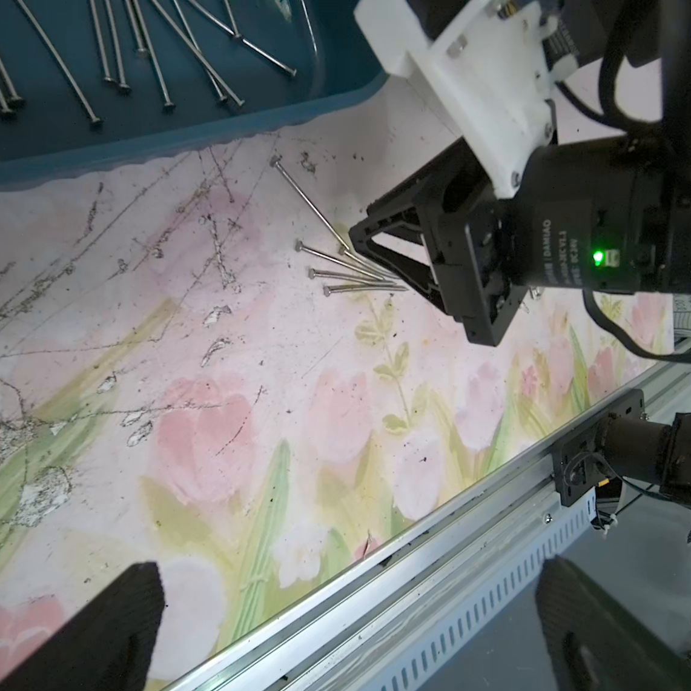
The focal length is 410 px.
**what depth is the nail at [97, 122] at**
approx. 0.198 metres

**What left-right shift would put the TCP in line with the nail at [97, 122]?**
0.122 metres to the left

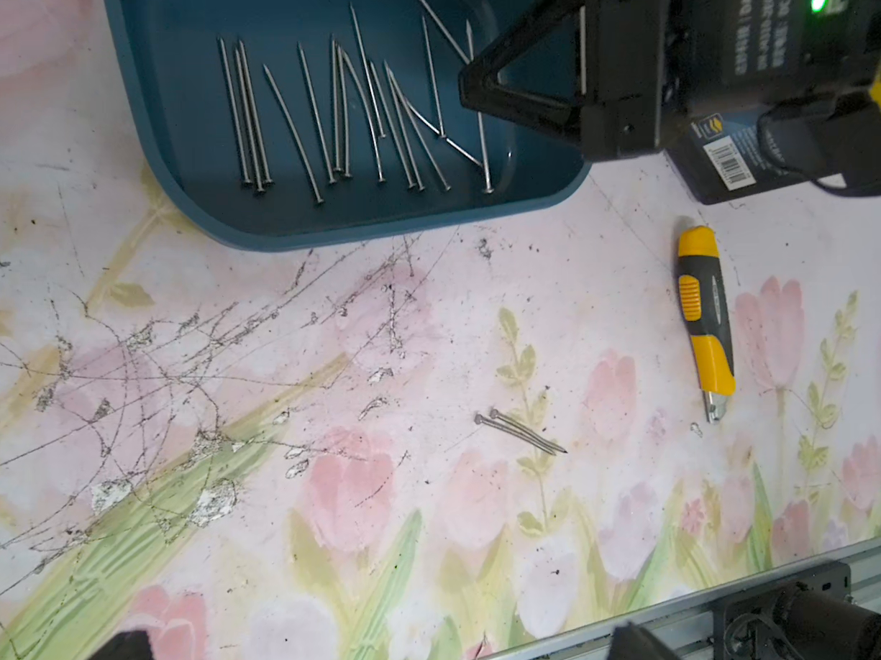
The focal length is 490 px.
**what depth is the yellow-and-black knife at [698, 255] at**
approx. 0.381 metres

**What left-right shift would put the TCP in line with the yellow-and-black knife at [698, 255]?**
0.251 metres to the right

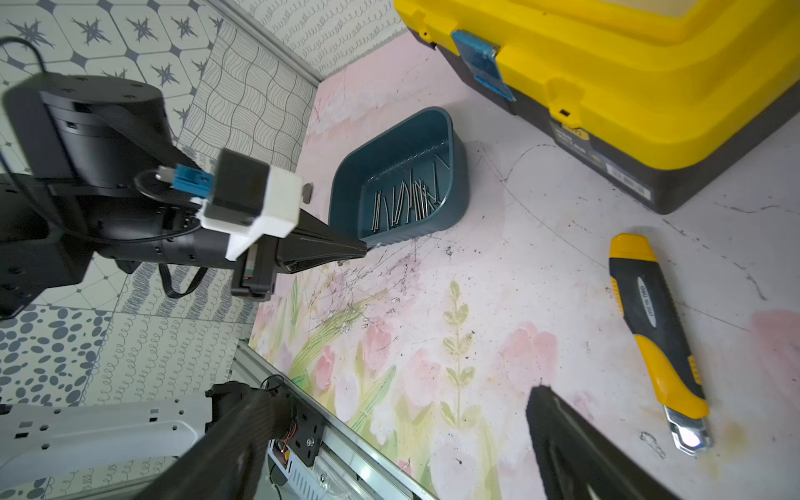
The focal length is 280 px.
**what depth is the yellow-and-black utility knife at [646, 303] at**
approx. 0.228 metres

**What left-right shift would put the TCP in line with the yellow-and-black utility knife at [646, 303]?**
0.202 metres to the right

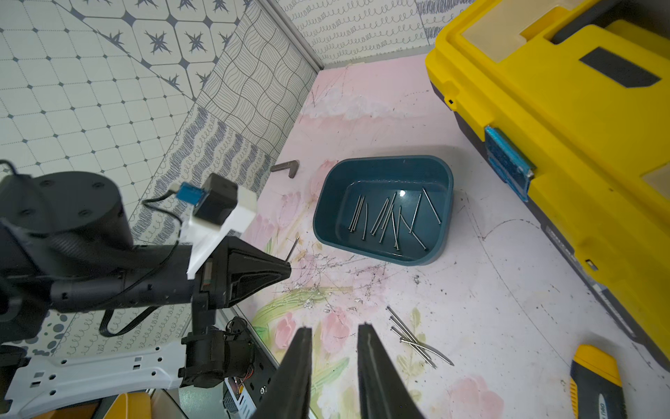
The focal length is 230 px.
**what depth is the whole yellow-and-black utility knife at [596, 391] at**
approx. 0.224 metres

**What left-right shift would put the TCP in line with the whole yellow-and-black utility knife at [596, 391]?**
0.252 metres to the right

